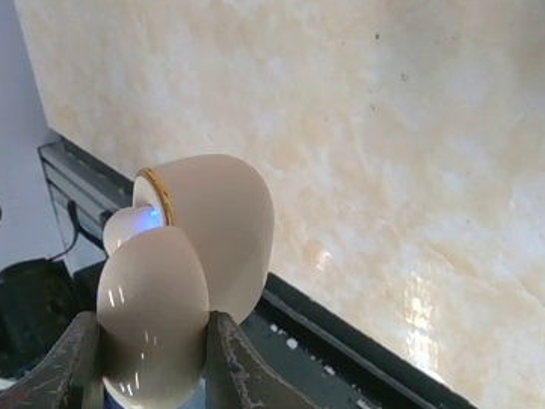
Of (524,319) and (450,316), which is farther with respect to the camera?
(450,316)

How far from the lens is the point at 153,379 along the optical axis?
0.126 metres

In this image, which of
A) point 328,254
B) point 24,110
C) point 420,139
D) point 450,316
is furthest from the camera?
point 24,110

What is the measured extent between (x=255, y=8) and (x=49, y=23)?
343mm

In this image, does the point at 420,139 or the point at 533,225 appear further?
the point at 420,139

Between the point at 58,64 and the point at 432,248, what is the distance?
45.2 centimetres

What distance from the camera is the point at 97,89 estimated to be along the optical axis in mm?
536

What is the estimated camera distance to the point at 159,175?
139 mm

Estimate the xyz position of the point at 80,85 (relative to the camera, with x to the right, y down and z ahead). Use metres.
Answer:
(-0.171, -0.106, 0.567)

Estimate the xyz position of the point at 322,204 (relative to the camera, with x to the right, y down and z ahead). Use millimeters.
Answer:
(23, 0, 325)

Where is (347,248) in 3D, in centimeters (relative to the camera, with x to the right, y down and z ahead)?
(3.4, 2.1, 32.0)

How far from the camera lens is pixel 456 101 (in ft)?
0.777

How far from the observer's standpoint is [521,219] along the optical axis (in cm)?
23.2

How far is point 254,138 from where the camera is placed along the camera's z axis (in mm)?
355

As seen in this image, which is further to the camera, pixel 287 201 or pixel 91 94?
pixel 91 94

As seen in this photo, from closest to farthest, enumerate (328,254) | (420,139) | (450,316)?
(420,139) < (450,316) < (328,254)

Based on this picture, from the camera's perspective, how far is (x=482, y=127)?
23.2 centimetres

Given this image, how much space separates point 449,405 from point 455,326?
0.153 feet

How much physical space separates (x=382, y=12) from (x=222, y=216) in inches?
5.49

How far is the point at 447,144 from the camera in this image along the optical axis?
0.247m

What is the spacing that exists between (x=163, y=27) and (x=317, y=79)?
144 millimetres

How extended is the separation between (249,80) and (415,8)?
0.119 meters

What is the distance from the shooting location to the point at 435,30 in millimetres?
234
